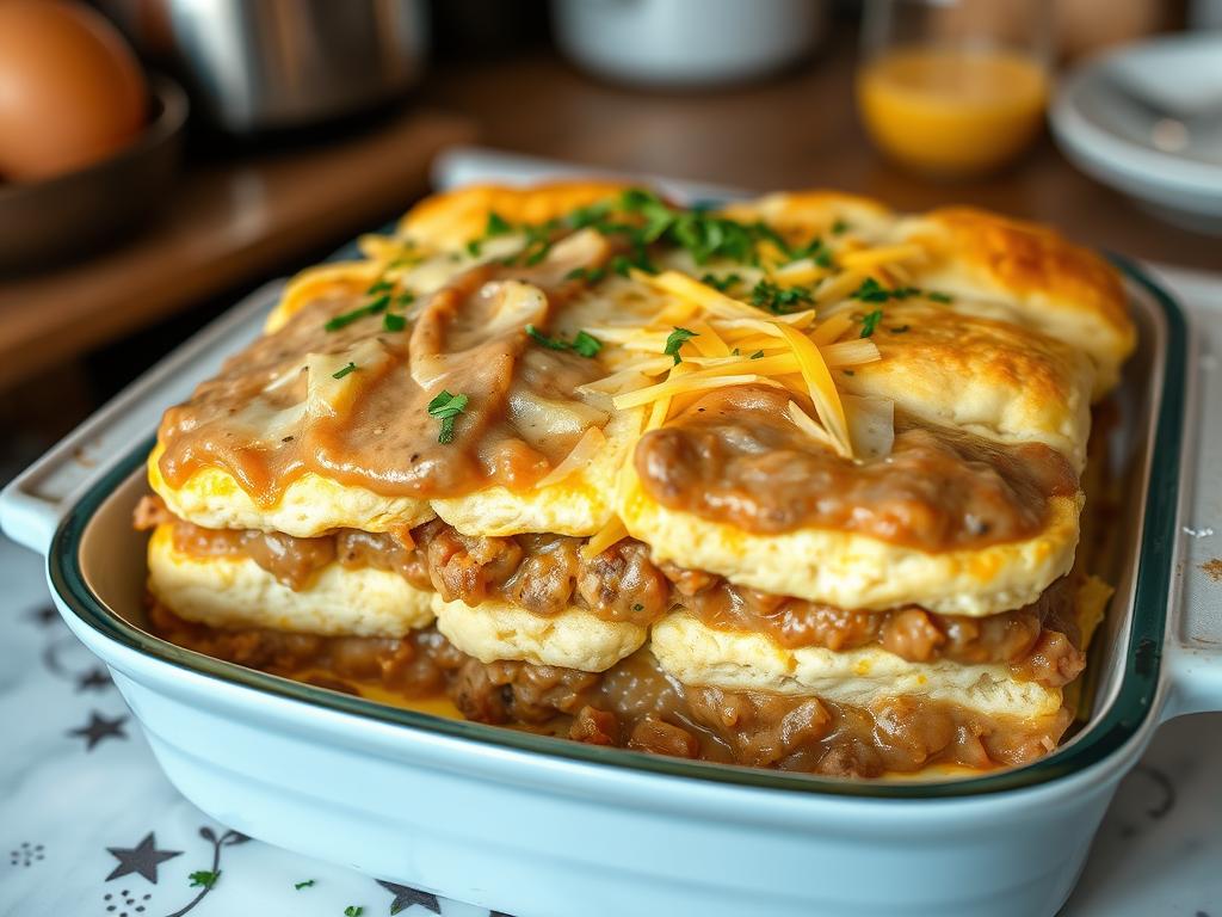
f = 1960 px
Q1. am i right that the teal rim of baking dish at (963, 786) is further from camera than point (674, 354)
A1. No

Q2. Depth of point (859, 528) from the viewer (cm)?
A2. 36.0 cm

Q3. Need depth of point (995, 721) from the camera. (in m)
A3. 0.386 m

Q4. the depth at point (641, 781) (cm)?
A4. 34.6 cm

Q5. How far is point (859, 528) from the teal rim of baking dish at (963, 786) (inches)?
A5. 2.0 in

